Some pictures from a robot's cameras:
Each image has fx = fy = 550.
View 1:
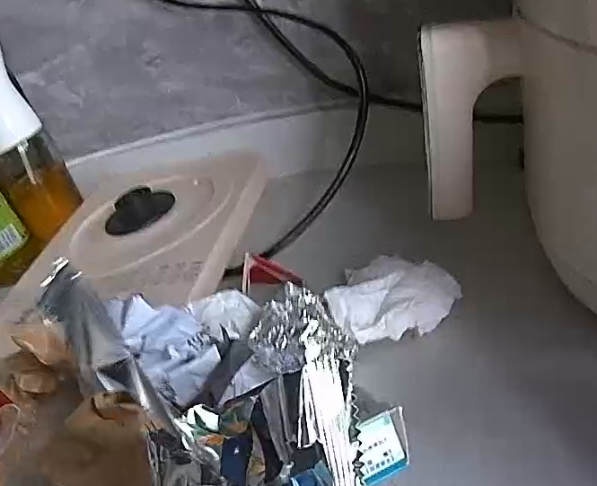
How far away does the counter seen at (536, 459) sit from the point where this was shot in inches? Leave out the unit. 7.6
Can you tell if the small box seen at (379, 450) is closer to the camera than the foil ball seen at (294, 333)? yes
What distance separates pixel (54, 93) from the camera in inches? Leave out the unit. 18.2
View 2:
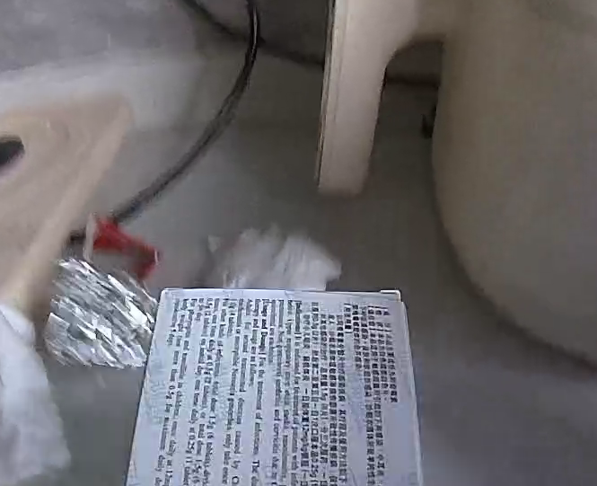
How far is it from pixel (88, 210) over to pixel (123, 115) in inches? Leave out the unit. 3.2
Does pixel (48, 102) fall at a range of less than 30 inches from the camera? yes
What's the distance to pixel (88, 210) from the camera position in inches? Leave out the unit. 11.8
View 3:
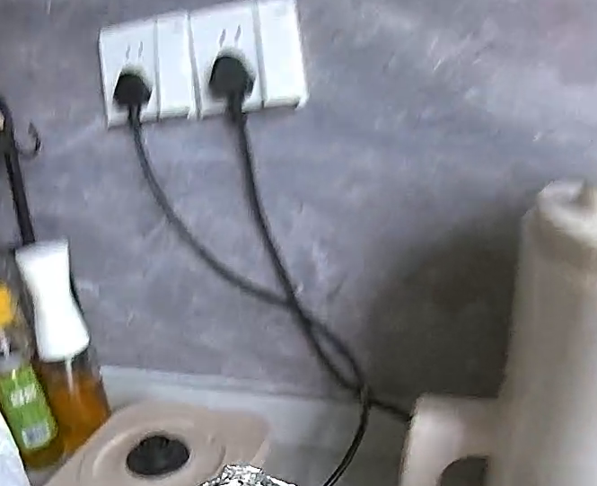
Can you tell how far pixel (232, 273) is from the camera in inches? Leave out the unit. 18.4
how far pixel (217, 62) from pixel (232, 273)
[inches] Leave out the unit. 7.0
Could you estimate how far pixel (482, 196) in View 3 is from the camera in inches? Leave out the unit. 15.7
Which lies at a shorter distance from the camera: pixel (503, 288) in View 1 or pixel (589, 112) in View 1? pixel (589, 112) in View 1
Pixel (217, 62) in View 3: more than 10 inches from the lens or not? yes
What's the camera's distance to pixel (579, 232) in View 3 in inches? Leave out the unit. 8.1
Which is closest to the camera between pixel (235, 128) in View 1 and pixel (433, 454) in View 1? pixel (433, 454) in View 1
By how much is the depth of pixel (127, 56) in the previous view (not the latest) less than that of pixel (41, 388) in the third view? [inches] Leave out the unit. 4.3
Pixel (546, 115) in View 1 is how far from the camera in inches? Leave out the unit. 9.3
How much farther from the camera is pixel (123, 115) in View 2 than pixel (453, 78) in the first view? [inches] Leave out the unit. 3.3
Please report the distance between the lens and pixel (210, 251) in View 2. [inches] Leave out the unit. 10.2
